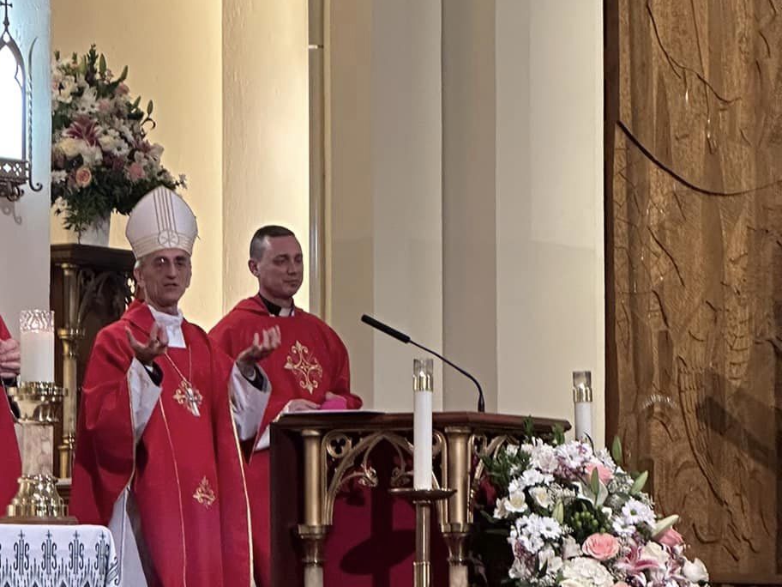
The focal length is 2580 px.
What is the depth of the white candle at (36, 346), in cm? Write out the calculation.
Edges: (36, 308), (37, 383)
Physical size ≈ 20.8 cm
Size in the image = √((37 - 36)² + (383 - 308)²) = 75 px
Depth = focal length × physical size / size in the image = 2580 × 20.8 / 75 = 715.5 cm
